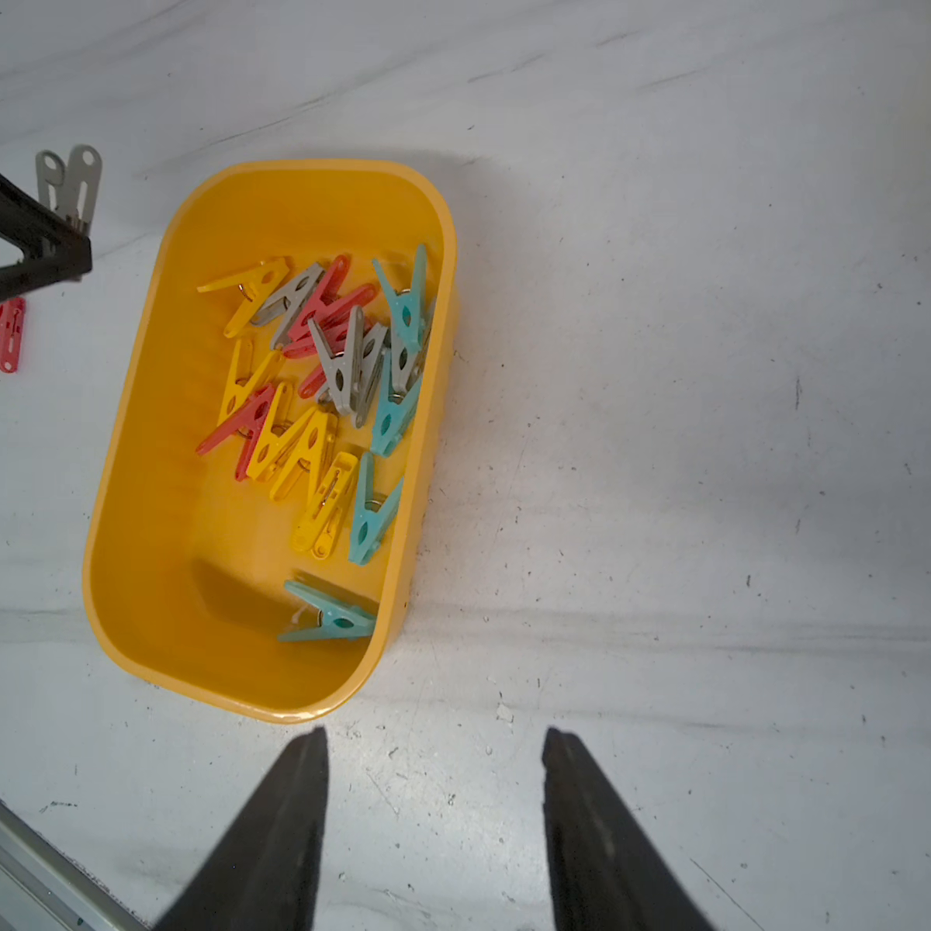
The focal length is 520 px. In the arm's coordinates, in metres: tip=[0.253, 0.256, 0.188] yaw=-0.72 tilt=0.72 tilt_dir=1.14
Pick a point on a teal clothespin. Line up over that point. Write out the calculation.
Teal clothespin: at (347, 622)
Going straight down, the gripper lands at: (525, 654)
Gap right in the image ≈ -0.092 m
Gap up in the image ≈ 0.012 m
Image right, in the arm's axes = (cos(yaw), sin(yaw)) = (cos(-0.72), sin(-0.72)) = (0.752, -0.659)
Image up, in the arm's axes = (-sin(yaw), cos(yaw)) = (0.659, 0.752)
Move = gap right × image right + gap up × image up = -0.092 × (0.752, -0.659) + 0.012 × (0.659, 0.752) = (-0.061, 0.070) m
New position = tip + move = (0.253, 0.256) + (-0.061, 0.070) = (0.192, 0.326) m
Length of the move = √((-0.061)² + 0.070²) = 0.093 m
Lined up before the move (within 0.02 m)? 0.093 ≥ 0.02, so no
